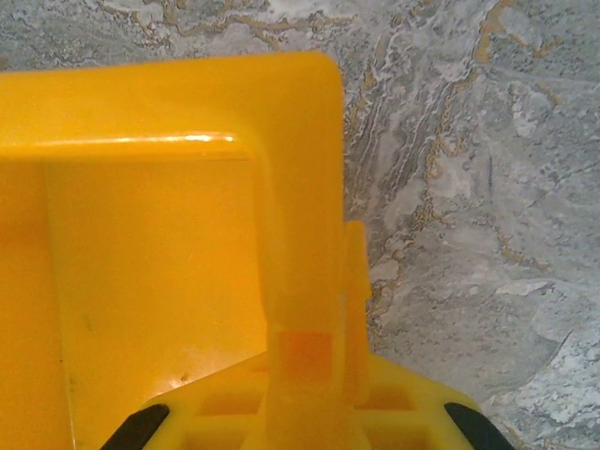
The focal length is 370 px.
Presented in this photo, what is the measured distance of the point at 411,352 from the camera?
0.12 m

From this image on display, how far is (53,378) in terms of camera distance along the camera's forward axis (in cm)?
14.1

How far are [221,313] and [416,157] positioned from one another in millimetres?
84

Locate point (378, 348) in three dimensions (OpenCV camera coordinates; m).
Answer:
(0.026, 0.042, 0.125)

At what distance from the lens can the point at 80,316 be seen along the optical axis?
141 mm

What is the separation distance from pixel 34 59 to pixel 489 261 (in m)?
0.17

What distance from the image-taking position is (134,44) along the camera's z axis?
0.12 meters

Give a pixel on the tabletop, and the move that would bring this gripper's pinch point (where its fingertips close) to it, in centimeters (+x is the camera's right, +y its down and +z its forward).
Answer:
(469, 187), offset (5.0, -4.7, 1.7)

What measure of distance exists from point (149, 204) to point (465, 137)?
0.10 metres

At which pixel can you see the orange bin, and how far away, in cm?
[187,103], 4.9 cm

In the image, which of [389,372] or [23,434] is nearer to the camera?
[389,372]

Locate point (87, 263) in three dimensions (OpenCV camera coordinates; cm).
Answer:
(-8.0, 1.4, 13.6)

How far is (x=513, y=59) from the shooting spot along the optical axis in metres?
0.10

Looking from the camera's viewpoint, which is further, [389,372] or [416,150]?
[416,150]

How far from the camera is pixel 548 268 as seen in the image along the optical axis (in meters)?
0.11

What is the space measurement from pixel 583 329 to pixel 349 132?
9.5cm

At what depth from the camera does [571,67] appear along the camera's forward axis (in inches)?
3.95

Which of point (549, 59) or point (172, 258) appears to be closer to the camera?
point (549, 59)

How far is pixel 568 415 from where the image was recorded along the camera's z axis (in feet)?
0.39
